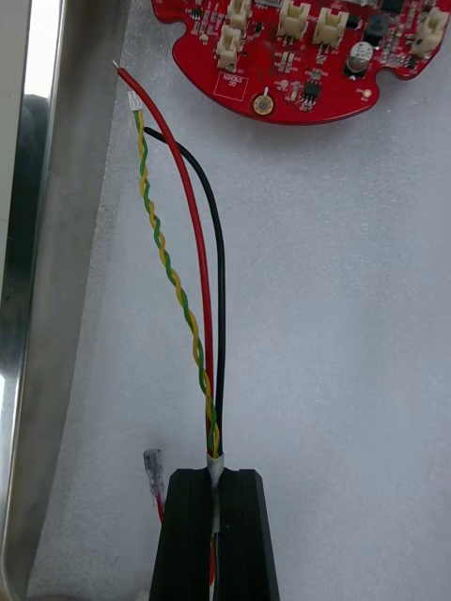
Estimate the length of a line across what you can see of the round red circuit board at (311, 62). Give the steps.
Actual size ≈ 7.6 cm
Endpoints: (176, 62), (428, 62)
Apparent size = 428 - 176 = 252 px
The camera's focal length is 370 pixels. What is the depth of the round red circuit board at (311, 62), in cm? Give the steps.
Depth = focal length * actual size / apparent size = 370 * 7.6 / 252 = 11.2 cm
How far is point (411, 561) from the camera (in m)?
0.151
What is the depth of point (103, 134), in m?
0.133
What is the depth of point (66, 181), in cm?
12.6
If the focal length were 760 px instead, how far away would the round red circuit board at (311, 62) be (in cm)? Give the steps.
Depth = focal length * actual size / apparent size = 760 * 7.6 / 252 = 22.9 cm
